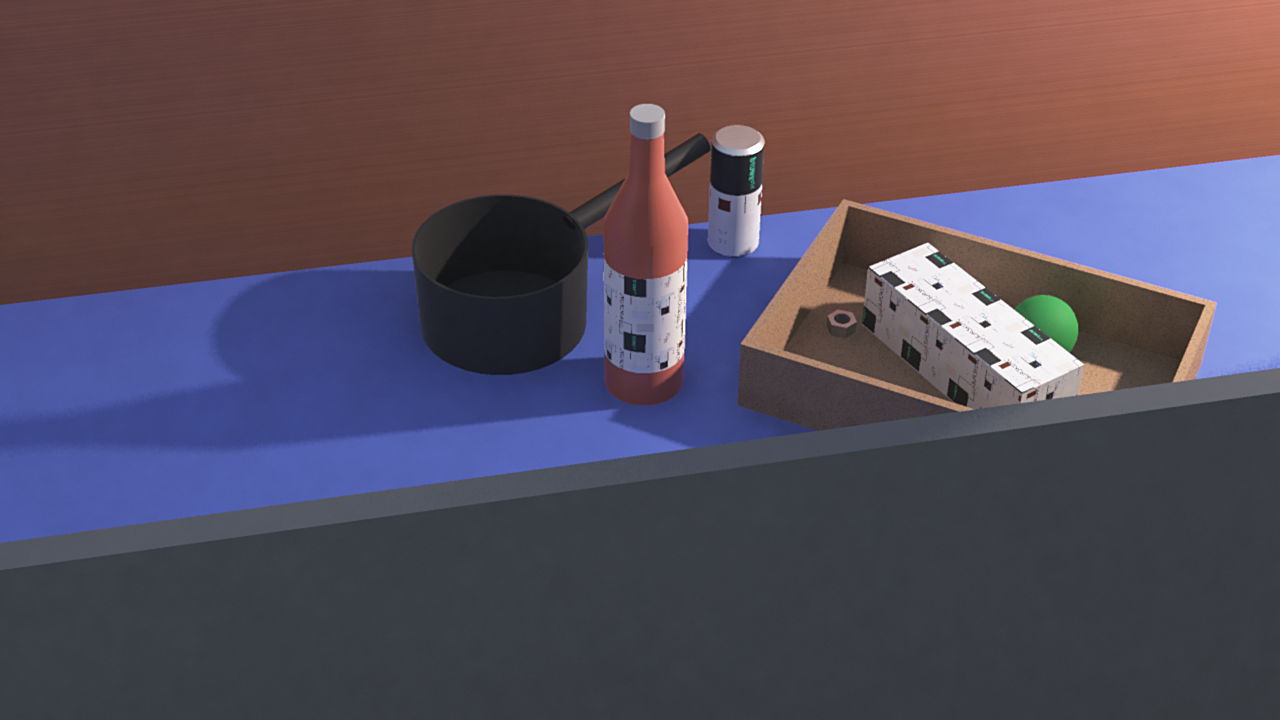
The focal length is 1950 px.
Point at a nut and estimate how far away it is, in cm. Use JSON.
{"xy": [841, 323], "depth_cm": 193.8}
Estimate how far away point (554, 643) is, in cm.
110.8
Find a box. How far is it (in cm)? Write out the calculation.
Location: (963, 334)
Opposite edges: (932, 383), (998, 298)
Apparent size = sqrt((998 - 932)^2 + (383 - 298)^2) = 108 px
Physical size: about 10.2 cm
Distance from the camera = focal length * physical size / apparent size = 1950 * 10.2 / 108 = 184.2 cm
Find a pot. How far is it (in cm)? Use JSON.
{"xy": [511, 264], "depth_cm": 199.5}
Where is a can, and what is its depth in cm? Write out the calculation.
Location: (735, 191)
Opposite edges: (731, 257), (739, 125)
Apparent size = sqrt((739 - 731)^2 + (257 - 125)^2) = 132 px
Physical size: about 14.0 cm
Distance from the camera = focal length * physical size / apparent size = 1950 * 14.0 / 132 = 206.8 cm
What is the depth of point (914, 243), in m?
1.96
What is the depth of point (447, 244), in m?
1.95
